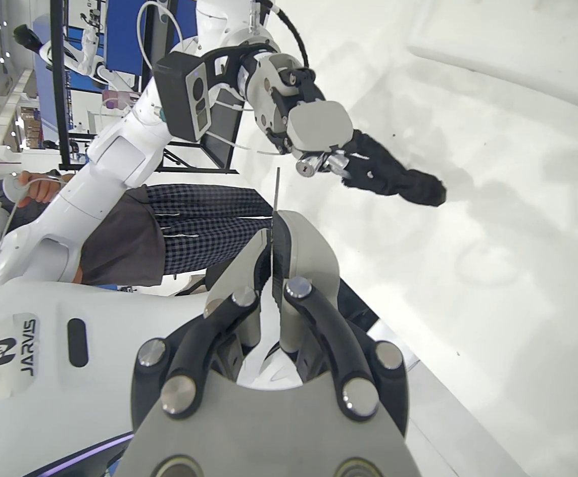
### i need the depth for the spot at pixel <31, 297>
I'd estimate 316 millimeters.

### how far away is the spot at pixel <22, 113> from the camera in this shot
3757 millimeters or so.

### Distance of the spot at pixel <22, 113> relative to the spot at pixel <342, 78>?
Around 6240 millimeters.

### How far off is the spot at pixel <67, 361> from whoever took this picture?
About 290 millimeters.

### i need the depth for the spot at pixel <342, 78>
That's 470 millimeters.

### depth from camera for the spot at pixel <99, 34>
2424 millimeters or so.

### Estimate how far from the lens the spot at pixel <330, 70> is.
Maybe 487 millimeters.

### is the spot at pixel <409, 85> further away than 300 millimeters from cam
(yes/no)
yes

